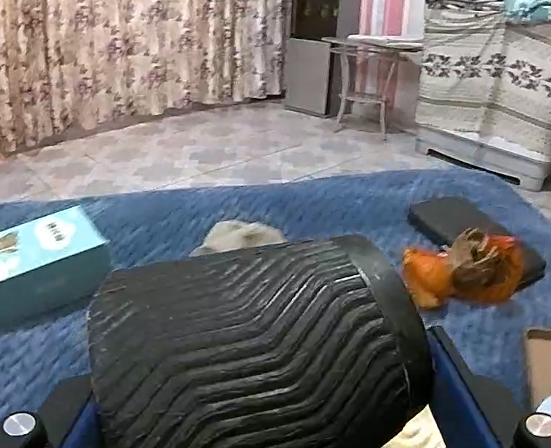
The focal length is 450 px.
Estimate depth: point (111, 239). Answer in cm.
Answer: It's 41.8 cm away.
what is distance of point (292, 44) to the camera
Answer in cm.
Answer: Estimated at 290.4 cm.
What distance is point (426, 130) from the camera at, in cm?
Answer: Point (426, 130) sits about 227.5 cm away.
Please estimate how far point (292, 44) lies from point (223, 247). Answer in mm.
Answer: Somewhere around 2815 mm.
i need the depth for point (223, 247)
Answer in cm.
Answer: About 37.9 cm.
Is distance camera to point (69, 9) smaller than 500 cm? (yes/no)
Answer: Yes.
